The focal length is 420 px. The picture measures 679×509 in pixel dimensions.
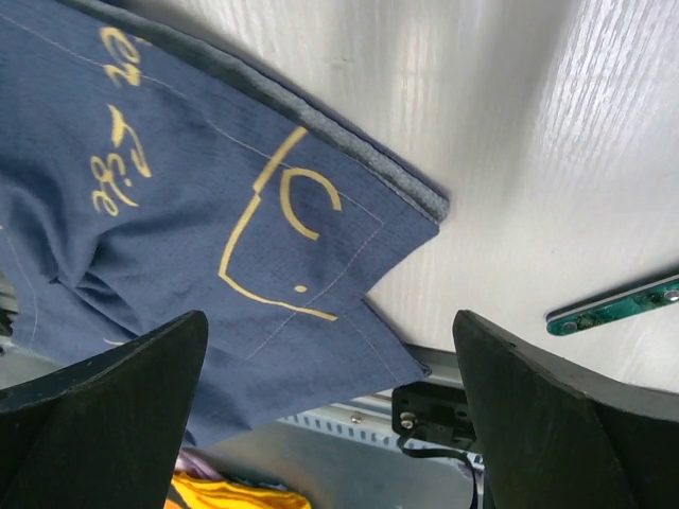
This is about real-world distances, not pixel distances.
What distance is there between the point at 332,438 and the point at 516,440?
0.33 metres

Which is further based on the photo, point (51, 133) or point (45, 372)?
point (45, 372)

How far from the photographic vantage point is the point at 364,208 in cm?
20.0

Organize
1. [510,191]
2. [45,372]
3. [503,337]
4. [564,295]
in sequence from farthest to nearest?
[45,372]
[564,295]
[510,191]
[503,337]

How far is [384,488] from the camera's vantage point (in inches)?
17.45

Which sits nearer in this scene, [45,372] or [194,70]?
[194,70]

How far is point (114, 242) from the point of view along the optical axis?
9.73 inches

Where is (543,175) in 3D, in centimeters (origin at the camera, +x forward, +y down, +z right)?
(16.5, -3.3, 8.2)

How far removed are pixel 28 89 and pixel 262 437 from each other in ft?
1.23

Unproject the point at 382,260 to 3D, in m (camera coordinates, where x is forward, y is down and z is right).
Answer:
(0.220, 0.001, 0.023)

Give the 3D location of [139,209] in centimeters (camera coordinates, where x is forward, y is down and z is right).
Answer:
(22.2, -2.6, -10.7)

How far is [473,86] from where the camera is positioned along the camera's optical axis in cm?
15.0

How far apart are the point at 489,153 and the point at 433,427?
0.751ft

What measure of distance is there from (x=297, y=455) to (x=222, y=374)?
0.16 meters

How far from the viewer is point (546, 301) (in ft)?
0.68

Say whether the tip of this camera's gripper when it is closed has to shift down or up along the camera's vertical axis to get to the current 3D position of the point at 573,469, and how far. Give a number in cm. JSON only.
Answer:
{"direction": "down", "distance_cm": 1.9}

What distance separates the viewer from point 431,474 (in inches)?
15.16

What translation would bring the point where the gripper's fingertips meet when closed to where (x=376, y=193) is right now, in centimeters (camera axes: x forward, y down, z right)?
(4.2, -5.0, 2.1)

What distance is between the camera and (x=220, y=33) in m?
0.16

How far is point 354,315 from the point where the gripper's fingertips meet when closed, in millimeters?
113

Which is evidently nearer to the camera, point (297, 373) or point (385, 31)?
point (385, 31)

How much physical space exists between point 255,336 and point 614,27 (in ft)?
0.79

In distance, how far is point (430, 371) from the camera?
0.908 feet

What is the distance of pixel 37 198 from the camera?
226 mm

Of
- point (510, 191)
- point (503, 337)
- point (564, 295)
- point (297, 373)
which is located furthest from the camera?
point (297, 373)

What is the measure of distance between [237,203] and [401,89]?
0.10 m

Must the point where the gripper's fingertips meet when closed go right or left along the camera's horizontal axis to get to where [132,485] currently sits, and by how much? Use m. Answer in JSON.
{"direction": "left", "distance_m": 0.044}
